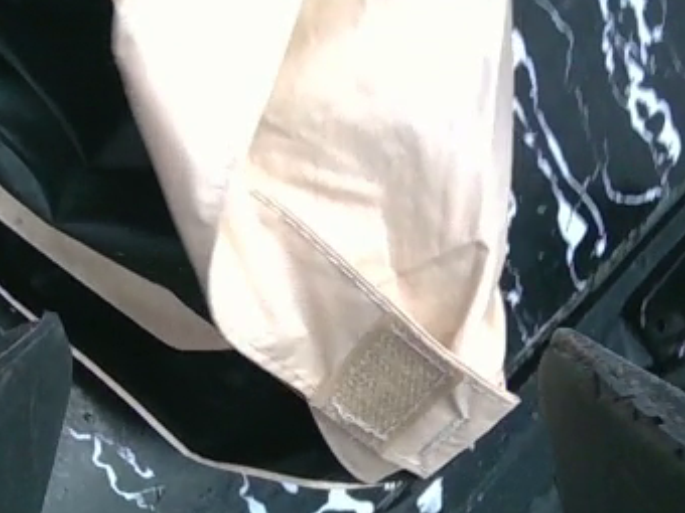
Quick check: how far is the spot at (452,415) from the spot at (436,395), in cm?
0.5
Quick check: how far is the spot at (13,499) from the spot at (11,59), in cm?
11.5
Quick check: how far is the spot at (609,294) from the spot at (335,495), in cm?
15.8
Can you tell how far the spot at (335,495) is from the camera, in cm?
29.6
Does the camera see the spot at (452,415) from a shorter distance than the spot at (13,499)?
no
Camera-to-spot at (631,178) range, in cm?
39.3
